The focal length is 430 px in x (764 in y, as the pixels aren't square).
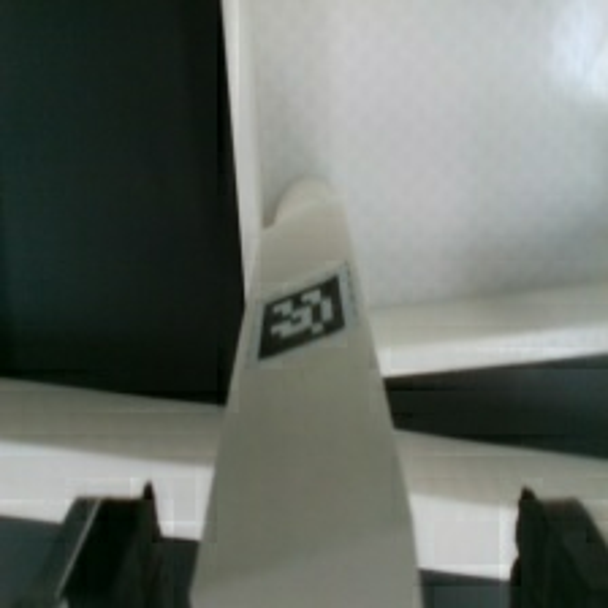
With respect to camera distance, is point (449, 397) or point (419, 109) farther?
point (449, 397)

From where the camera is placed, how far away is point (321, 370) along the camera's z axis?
92mm

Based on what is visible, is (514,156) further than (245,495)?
Yes

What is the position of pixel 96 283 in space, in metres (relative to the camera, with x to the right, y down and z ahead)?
(-0.094, -0.004, 0.190)

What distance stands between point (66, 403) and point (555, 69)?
0.727 ft

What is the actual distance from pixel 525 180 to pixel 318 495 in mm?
154

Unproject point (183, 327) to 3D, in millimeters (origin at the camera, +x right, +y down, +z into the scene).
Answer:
(-57, 7, 195)

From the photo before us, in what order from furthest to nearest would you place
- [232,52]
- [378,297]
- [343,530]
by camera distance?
[378,297], [232,52], [343,530]

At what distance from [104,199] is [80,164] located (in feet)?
0.040

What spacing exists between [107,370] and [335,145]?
11.9cm

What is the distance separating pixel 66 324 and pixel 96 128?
0.053 m

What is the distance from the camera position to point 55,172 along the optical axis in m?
0.181

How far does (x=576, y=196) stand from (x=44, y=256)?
231 mm

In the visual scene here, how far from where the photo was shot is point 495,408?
0.204m

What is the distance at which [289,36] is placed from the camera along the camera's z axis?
171mm

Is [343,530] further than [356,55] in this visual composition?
No

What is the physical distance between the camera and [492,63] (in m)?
0.174

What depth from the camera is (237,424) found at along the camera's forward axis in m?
0.086

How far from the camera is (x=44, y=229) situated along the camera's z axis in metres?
0.185

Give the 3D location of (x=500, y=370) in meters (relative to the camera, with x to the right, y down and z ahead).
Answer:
(0.090, 0.019, 0.200)

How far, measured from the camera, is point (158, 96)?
0.176 metres

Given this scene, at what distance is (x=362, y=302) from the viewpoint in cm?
10.7

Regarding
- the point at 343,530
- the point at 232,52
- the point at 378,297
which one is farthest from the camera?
the point at 378,297
